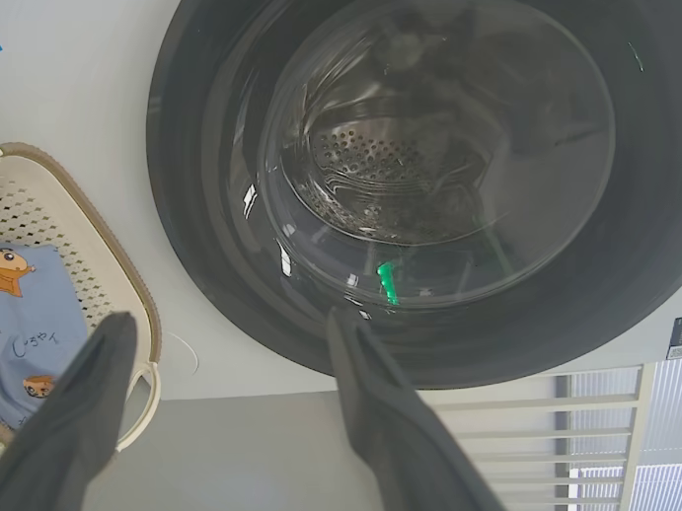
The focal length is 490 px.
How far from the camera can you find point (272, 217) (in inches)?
19.81

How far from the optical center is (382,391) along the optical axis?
0.091 metres

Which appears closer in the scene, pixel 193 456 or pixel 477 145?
pixel 477 145

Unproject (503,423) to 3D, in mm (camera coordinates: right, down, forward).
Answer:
(585, 621, 1953)

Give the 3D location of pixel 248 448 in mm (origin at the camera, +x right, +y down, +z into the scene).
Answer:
(-198, 416, 1038)

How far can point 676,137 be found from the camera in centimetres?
40.7

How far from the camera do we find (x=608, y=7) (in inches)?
14.16

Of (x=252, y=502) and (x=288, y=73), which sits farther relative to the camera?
(x=252, y=502)

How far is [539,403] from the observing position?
186.1 cm

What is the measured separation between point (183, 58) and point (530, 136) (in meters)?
0.309

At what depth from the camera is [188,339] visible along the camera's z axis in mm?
620

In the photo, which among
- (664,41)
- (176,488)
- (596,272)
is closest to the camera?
(664,41)

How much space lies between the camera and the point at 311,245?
0.537m

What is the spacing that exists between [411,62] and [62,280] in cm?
39.7

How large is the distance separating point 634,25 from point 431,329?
1.024 feet

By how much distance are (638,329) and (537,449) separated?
5.465ft

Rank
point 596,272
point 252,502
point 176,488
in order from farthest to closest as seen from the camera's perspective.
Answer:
point 252,502, point 176,488, point 596,272

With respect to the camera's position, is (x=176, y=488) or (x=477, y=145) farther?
(x=176, y=488)

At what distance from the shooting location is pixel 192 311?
1.914 feet

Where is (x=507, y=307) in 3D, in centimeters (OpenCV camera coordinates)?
(15.9, 5.1, 51.7)

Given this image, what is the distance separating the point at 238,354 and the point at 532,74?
17.74 inches

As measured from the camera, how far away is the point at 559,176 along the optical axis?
1.544ft

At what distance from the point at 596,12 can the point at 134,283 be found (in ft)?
1.615
